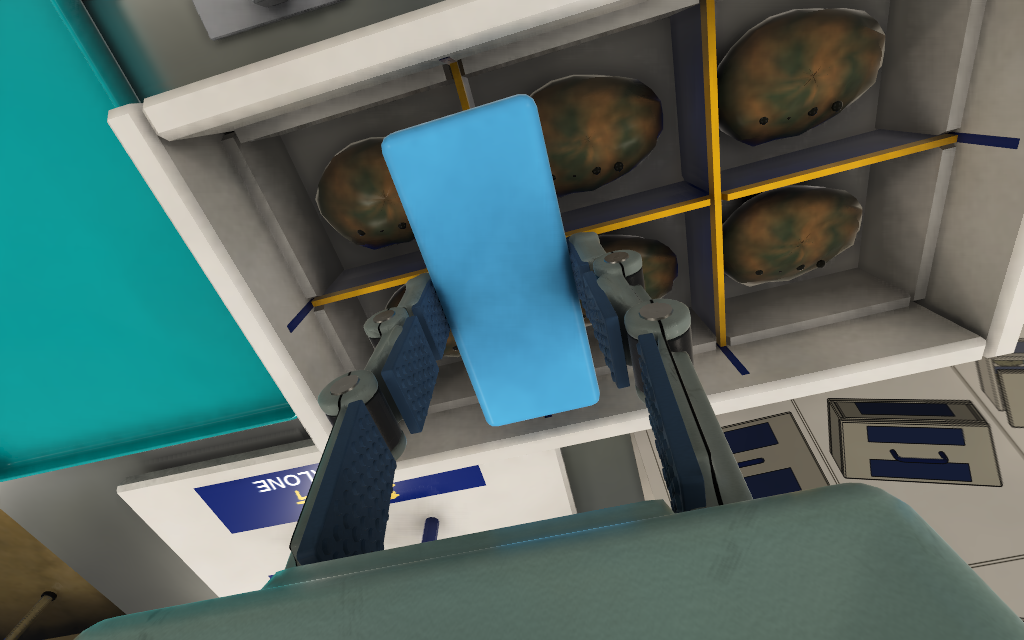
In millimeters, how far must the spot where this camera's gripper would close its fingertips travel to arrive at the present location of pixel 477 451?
98

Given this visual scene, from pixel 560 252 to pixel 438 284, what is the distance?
0.162ft

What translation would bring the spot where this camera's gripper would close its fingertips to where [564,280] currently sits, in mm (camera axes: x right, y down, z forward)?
(23, -8, 2)

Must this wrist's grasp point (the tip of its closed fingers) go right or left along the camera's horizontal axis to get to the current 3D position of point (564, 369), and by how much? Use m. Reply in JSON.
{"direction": "right", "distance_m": 0.025}

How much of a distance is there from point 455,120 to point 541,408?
0.412ft

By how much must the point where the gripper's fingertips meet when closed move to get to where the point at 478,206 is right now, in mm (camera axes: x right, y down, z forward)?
(-10, -34, -13)

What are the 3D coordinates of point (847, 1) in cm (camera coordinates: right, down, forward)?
(15.9, -15.1, 20.6)

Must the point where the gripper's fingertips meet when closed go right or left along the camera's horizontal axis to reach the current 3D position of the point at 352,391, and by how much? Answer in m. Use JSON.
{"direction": "left", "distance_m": 0.040}

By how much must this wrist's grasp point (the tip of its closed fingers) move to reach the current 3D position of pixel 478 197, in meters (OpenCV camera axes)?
(-0.010, -0.036, -0.014)

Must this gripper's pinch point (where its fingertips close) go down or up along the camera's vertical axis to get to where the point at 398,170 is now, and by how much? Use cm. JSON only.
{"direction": "up", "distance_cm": 4.4}

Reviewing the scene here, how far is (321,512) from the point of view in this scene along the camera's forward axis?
8.2 centimetres

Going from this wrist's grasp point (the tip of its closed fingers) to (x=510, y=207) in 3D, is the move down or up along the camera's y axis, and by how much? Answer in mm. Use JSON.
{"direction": "up", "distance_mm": 33}

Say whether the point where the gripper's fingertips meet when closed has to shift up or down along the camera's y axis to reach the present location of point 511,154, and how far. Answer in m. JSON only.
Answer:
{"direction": "up", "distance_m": 0.049}

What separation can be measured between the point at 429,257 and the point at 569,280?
0.06m

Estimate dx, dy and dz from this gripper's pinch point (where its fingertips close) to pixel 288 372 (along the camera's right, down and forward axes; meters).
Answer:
(-0.102, 0.032, 0.032)

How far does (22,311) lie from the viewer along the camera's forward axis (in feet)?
0.94

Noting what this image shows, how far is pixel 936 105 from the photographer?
0.644ft

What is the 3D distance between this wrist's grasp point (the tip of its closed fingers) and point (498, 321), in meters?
0.01

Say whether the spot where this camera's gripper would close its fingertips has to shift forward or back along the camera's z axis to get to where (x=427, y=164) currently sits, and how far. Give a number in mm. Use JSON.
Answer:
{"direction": "back", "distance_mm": 20}

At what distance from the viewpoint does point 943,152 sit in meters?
0.20
